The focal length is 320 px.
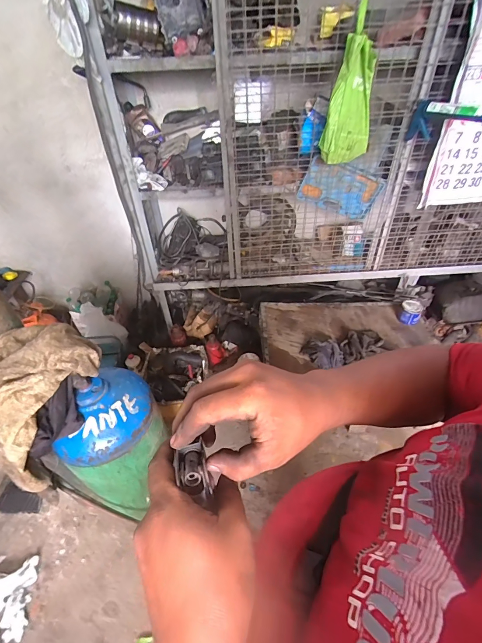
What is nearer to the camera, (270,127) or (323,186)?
(270,127)

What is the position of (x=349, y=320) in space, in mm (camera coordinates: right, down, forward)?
(580, -6, 1737)

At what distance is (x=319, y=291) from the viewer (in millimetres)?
2018

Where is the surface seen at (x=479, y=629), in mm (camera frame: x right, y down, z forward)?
(126, 163, 172)

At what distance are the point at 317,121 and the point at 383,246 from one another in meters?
0.752

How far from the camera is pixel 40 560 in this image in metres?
1.330

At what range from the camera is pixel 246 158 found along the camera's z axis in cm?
141.9

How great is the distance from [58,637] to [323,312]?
1723 millimetres

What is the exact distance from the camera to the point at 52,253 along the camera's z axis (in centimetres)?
205.5

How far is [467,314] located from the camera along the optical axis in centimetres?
181.5

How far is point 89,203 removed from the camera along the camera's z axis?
1.854 metres

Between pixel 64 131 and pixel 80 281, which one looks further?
pixel 80 281

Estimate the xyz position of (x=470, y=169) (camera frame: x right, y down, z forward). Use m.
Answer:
(1.123, -0.746, 1.588)

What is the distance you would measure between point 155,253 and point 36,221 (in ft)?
2.559

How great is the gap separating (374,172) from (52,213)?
1783 mm

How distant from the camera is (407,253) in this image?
1856 mm

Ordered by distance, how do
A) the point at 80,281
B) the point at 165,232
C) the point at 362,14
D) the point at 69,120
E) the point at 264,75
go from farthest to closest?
the point at 80,281 > the point at 165,232 > the point at 69,120 > the point at 362,14 > the point at 264,75

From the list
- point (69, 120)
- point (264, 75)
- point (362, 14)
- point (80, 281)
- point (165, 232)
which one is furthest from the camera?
point (80, 281)

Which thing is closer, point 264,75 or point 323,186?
point 264,75

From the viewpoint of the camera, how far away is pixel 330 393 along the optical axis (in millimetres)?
325

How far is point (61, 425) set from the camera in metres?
0.813

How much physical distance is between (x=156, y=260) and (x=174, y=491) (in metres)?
1.608

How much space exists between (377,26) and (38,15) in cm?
148.2
